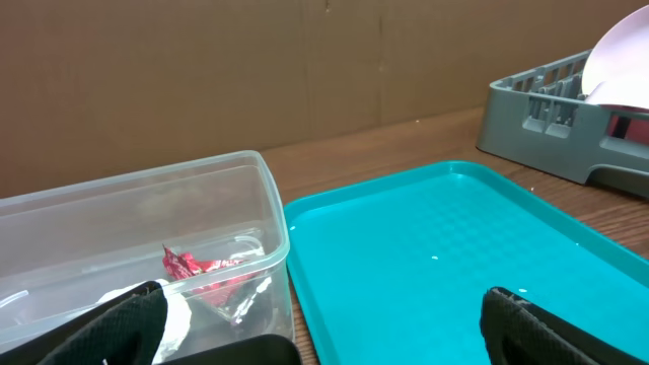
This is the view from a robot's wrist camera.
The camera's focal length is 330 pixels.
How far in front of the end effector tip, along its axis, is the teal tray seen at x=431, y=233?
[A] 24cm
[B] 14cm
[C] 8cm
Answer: [A] 24cm
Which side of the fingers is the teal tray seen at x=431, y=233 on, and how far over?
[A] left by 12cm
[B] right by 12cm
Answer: [B] right by 12cm
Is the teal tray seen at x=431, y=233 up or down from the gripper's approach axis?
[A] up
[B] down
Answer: [B] down
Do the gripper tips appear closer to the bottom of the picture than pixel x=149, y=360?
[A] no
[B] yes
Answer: [A] no
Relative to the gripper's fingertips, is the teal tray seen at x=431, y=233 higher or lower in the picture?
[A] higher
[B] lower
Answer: [A] higher
